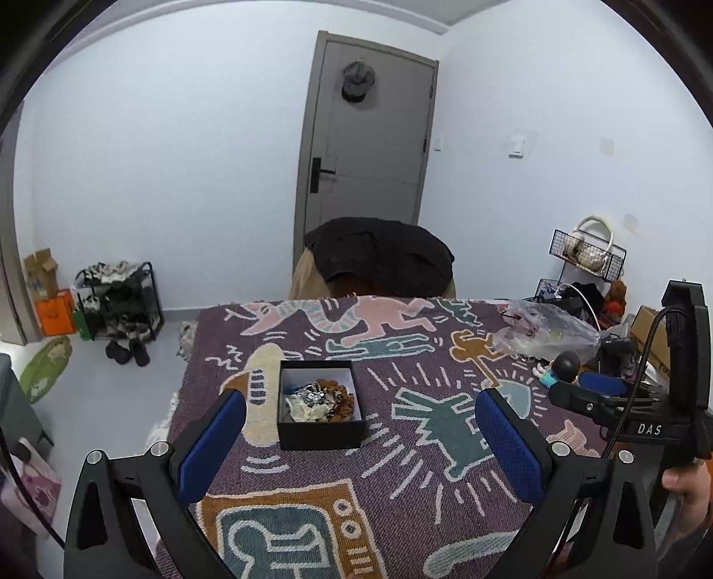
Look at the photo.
nearer the camera? the small black box or the jewelry Answer: The small black box.
How far should the jaws open to grab the small black box? I need it in metres. Answer: ~0.108 metres.
I'm wondering how far the jewelry seen at [321, 399] is from the cap seen at [358, 81]. I need it in metres. Answer: ~1.723 metres.
